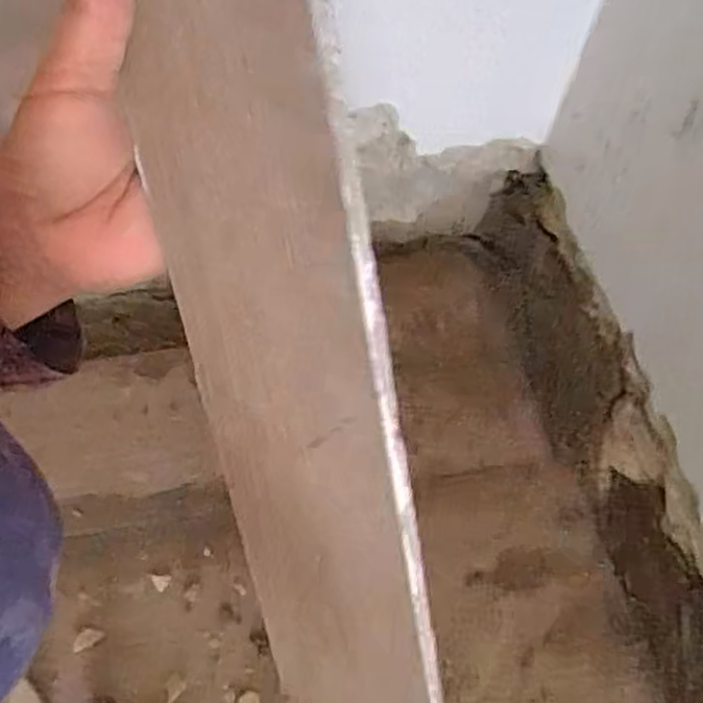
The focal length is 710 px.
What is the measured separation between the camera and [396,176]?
1.792ft

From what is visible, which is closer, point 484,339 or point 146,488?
point 146,488

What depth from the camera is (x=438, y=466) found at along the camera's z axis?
54.5 centimetres

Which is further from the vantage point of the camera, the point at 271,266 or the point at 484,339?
the point at 484,339

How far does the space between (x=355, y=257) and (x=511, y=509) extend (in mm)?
356

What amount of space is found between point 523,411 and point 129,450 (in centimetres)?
30.9

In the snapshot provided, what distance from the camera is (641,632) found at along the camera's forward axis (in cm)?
49.2

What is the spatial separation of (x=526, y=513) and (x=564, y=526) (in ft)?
0.09

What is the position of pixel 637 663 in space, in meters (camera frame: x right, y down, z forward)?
(0.190, 0.209, 0.484)

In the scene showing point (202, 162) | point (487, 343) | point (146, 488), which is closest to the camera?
point (202, 162)

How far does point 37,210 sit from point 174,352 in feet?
1.06

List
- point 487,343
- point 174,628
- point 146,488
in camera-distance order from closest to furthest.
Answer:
point 174,628 → point 146,488 → point 487,343

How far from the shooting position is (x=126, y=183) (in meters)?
0.27

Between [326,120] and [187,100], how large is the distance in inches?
2.50

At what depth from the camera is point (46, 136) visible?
24.5 centimetres

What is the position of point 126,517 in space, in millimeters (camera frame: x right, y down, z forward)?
(-165, 122, 506)

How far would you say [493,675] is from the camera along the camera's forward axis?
477 millimetres

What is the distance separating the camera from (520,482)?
1.790 feet

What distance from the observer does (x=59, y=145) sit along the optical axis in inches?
9.78

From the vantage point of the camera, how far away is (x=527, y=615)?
499 millimetres

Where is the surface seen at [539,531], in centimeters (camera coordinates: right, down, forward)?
(13.6, 13.2, 52.7)

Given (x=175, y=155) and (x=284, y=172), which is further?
(x=175, y=155)

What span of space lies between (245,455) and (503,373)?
0.33 metres
